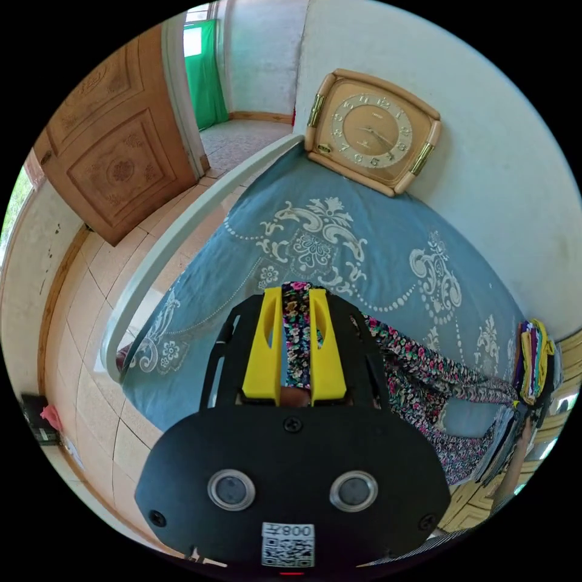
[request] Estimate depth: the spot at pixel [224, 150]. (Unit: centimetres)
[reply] Approximately 133.2 centimetres.
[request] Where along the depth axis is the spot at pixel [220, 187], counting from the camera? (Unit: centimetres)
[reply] Approximately 27.8 centimetres.
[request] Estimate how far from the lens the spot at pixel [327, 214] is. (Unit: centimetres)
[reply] Approximately 40.1 centimetres.
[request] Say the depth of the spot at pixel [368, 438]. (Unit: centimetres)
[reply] Approximately 4.1 centimetres.
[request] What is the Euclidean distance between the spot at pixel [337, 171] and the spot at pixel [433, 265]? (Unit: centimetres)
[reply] Approximately 42.2 centimetres.
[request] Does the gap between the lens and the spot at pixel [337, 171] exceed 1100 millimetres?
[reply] No.
